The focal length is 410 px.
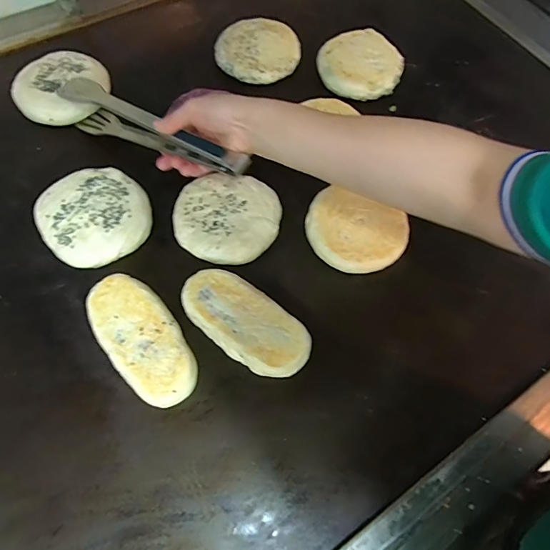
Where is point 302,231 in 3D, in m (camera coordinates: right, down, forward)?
(0.032, -0.052, 0.487)

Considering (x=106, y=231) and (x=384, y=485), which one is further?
(x=106, y=231)

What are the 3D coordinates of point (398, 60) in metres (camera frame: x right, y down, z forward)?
(0.182, -0.314, 0.605)

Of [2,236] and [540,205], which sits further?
[2,236]

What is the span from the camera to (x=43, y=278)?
0.457 m

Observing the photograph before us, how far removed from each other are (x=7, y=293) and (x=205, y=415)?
25.5 cm

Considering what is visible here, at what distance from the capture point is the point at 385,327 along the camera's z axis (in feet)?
1.500

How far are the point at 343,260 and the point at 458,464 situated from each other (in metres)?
0.232

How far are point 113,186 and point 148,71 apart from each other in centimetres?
26.8

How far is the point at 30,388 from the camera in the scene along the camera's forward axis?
1.337 ft

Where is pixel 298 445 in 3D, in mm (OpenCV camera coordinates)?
(23, 165, 401)

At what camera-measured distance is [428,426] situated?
417 mm

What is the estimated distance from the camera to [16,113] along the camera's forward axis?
0.550 m

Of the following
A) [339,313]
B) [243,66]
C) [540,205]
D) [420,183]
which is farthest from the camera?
[243,66]

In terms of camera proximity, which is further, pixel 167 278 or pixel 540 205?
pixel 167 278

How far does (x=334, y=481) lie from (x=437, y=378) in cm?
15.3

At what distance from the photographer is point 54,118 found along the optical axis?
0.538 metres

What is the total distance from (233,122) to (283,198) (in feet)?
0.383

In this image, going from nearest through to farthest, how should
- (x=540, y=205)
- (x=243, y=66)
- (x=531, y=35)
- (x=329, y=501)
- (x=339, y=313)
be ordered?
(x=540, y=205) < (x=329, y=501) < (x=339, y=313) < (x=243, y=66) < (x=531, y=35)

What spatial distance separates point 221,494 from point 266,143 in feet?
1.109

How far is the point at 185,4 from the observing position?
69.2 cm

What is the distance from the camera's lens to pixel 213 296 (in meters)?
0.432

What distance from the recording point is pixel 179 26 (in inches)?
26.81
